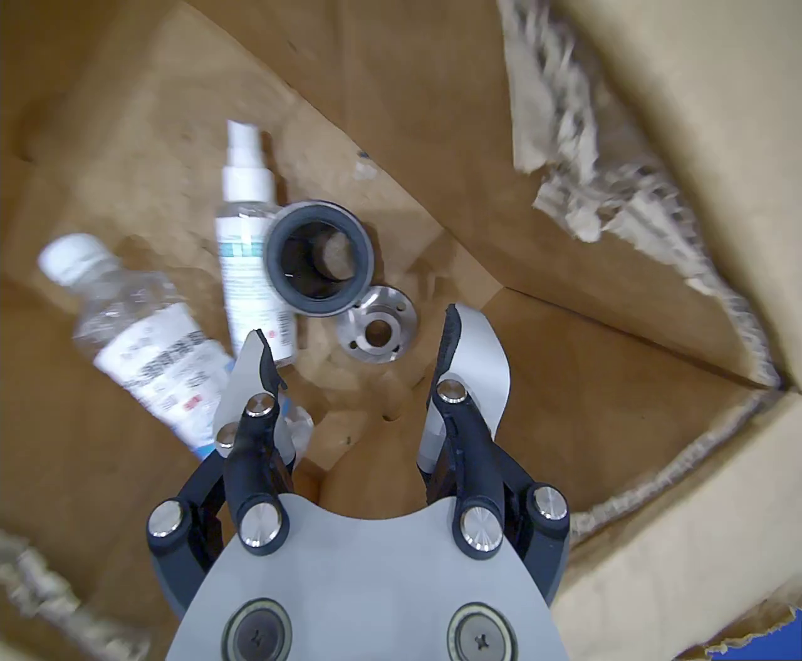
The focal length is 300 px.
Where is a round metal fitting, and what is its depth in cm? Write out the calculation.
Pixel: (380, 327)
Edges: (347, 353), (410, 301)
Size in the image = sqrt((410 - 347)^2 + (353 - 301)^2) = 82 px
Actual size ≈ 5.6 cm
Distance from the camera = focal length * actual size / size in the image = 300 * 5.6 / 82 = 20.5 cm
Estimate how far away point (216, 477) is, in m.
0.076
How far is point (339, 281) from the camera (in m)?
0.199
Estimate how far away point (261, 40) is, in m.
0.138
